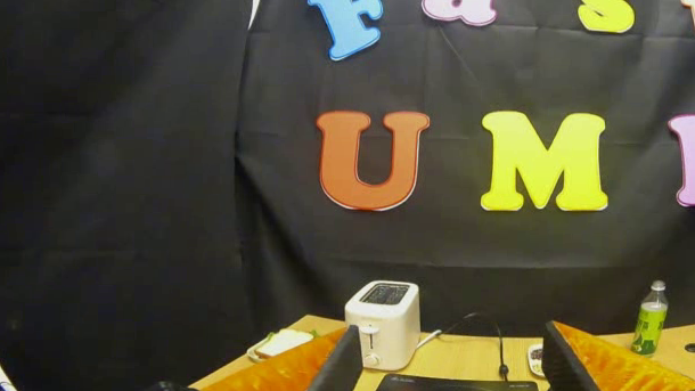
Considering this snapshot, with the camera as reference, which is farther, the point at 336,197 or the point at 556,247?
the point at 336,197

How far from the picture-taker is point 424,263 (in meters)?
0.93

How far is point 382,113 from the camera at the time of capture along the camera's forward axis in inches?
38.39

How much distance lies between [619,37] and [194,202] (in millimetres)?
1335

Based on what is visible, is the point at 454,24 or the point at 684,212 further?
the point at 454,24

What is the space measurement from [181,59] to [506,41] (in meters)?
0.94

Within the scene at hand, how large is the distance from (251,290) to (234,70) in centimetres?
76.0

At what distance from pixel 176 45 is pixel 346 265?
0.86m

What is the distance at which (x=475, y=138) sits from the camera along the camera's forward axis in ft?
2.92

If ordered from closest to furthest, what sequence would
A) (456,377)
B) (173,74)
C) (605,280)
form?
(456,377)
(605,280)
(173,74)

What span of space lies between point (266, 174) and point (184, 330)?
564 mm

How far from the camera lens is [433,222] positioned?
92.1 centimetres

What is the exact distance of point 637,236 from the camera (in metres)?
0.71

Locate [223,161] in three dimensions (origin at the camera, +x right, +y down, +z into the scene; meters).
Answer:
(-0.376, -0.106, 1.046)

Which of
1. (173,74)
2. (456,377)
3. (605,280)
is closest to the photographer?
(456,377)

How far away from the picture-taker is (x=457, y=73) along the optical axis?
910mm

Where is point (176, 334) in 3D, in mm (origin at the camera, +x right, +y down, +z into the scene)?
(-502, 422, 857)

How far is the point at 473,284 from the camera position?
87.9cm

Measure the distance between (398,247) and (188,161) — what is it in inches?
25.14

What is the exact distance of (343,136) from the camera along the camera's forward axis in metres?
1.00

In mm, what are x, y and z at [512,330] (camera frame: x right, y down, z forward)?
(410, 419, 838)

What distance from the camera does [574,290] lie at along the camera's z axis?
2.552ft
